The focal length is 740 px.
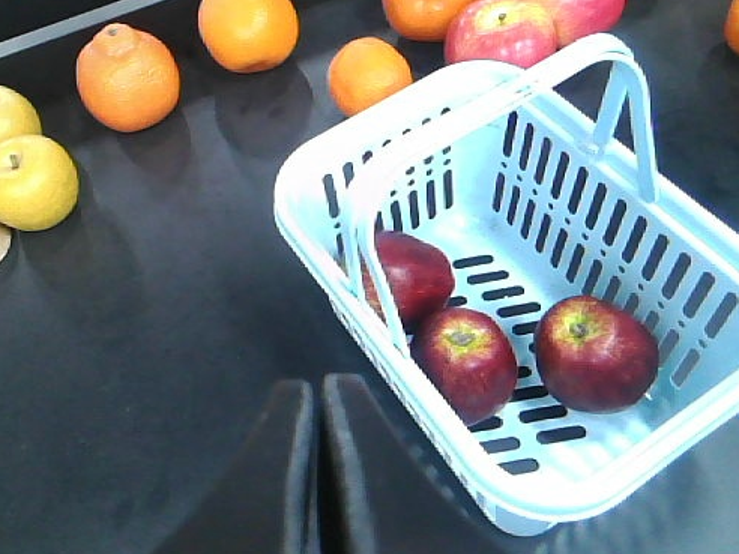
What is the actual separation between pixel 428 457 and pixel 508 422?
0.061m

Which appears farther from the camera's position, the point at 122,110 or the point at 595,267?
the point at 122,110

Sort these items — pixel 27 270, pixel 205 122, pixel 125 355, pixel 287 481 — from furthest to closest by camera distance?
pixel 205 122 → pixel 27 270 → pixel 125 355 → pixel 287 481

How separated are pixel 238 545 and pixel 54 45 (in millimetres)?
729

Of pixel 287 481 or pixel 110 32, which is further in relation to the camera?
pixel 110 32

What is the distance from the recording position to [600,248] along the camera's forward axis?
0.505 meters

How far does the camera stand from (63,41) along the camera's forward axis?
694 mm

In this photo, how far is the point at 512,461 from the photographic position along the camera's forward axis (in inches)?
19.98

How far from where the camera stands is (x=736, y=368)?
1.359 feet

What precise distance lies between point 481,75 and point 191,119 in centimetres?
32.6

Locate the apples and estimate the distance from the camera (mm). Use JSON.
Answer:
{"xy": [412, 275], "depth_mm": 514}

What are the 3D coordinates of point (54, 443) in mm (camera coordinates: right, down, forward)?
(-229, 121, 539)

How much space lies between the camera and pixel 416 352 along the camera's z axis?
49.3cm

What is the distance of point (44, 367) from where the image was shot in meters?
0.574

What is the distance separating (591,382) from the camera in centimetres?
47.0

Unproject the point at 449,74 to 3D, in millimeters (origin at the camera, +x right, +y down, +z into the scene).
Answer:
(53, -136, 501)

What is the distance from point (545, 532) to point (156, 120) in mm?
483

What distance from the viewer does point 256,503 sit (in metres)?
0.081
